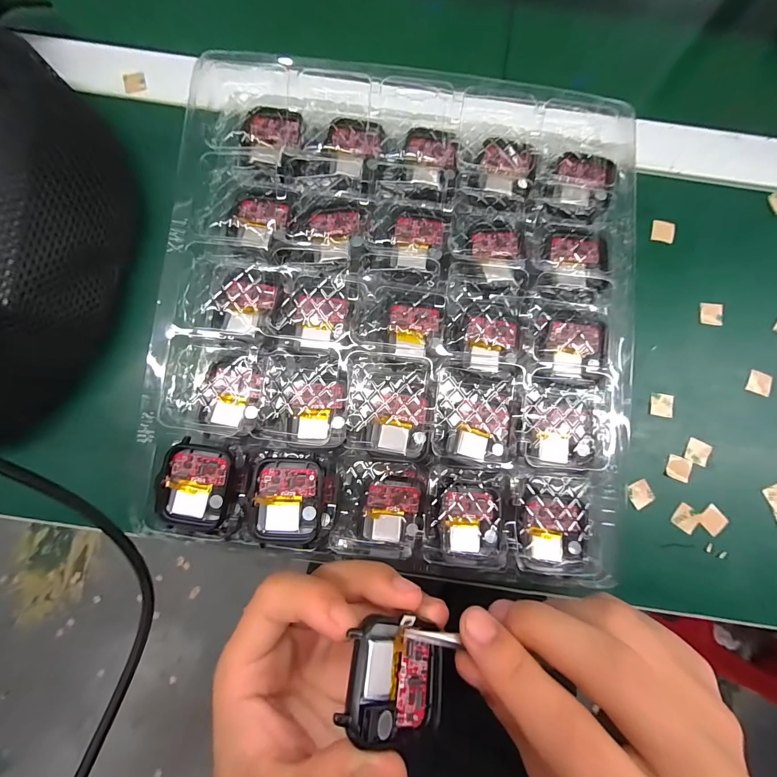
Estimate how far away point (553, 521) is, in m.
0.18
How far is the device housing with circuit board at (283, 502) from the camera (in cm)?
18.0
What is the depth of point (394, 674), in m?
0.12
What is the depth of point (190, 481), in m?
0.18
